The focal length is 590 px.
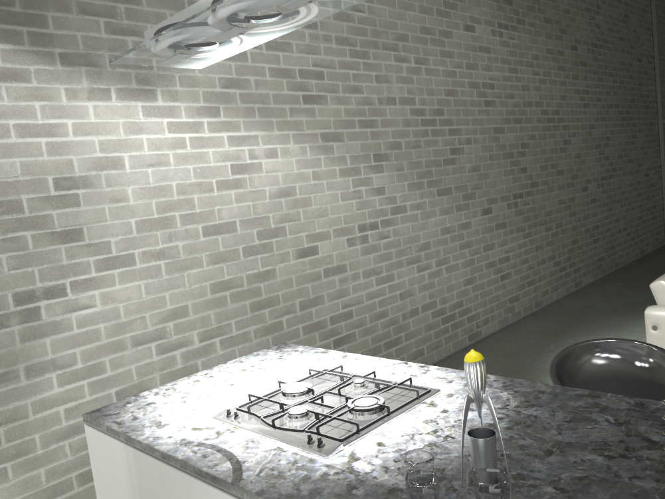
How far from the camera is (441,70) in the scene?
527 cm

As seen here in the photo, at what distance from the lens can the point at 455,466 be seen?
133 cm

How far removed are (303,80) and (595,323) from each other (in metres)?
3.76

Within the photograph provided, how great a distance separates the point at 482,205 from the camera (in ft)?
18.8

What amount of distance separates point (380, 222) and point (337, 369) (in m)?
2.62

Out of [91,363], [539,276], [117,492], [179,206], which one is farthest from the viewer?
[539,276]

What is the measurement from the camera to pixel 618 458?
1280mm

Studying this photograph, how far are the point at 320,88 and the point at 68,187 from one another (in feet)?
6.40

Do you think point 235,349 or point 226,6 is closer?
point 226,6

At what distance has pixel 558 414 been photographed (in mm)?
1539

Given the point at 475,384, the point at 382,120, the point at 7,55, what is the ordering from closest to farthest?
the point at 475,384
the point at 7,55
the point at 382,120

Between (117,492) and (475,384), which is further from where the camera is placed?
(117,492)

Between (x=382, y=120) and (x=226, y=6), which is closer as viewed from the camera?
(x=226, y=6)

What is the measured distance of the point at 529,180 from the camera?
6431mm

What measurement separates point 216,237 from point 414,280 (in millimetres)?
1990

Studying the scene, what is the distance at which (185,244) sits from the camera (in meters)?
3.41

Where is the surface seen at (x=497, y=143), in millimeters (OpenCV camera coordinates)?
(1662, -1073, 5953)

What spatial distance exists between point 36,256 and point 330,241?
78.9 inches

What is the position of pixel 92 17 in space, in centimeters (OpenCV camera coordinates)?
(-124, -120, 304)

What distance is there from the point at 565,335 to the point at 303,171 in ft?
10.1

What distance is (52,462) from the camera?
288 cm

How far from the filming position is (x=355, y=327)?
14.5ft

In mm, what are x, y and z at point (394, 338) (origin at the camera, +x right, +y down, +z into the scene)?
(498, 718, 4756)
